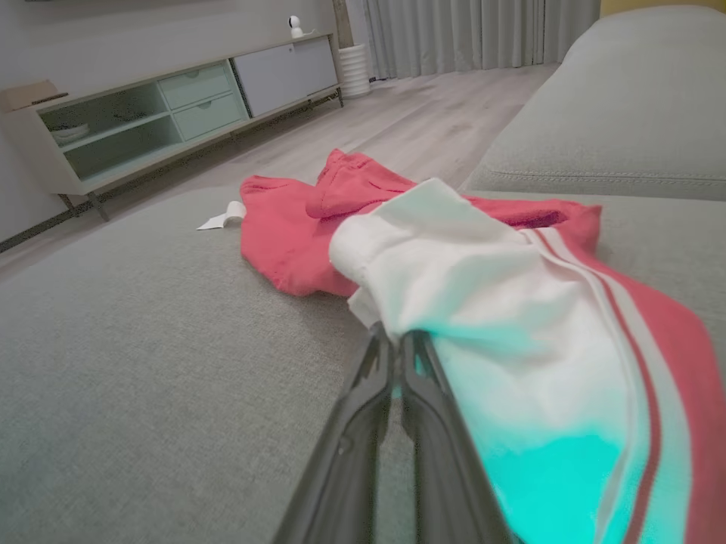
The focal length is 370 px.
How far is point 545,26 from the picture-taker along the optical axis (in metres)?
2.81

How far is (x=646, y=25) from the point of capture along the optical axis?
1142 mm

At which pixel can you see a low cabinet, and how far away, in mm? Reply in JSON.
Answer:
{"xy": [157, 113], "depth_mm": 1927}

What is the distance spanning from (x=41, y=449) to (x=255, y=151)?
7.430 ft

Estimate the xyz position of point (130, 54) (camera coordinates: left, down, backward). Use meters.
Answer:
(1.149, -1.075, -1.988)

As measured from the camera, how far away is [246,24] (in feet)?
8.11

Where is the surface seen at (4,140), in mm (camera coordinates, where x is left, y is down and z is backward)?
(1509, -556, -1672)

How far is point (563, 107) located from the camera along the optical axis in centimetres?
58.1

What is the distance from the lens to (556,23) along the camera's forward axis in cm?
275.8

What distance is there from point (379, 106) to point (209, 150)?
3.862 ft

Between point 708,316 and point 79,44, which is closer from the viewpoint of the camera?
point 708,316

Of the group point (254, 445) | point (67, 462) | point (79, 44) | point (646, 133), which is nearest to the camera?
point (254, 445)

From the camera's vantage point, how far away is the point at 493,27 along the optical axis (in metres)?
3.01

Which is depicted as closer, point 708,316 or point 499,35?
point 708,316

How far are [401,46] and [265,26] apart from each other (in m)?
1.41

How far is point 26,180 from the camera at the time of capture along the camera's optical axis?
5.759ft

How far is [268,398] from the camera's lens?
0.612 feet

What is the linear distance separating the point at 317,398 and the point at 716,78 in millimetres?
753
